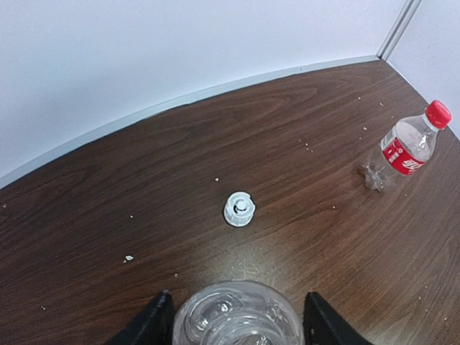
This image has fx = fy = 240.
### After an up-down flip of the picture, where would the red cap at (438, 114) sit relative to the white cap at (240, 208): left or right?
Right

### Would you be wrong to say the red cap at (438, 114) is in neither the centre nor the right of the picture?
Yes

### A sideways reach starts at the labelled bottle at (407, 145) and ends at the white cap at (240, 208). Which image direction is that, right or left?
Left

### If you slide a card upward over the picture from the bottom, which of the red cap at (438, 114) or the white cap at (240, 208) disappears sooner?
The white cap

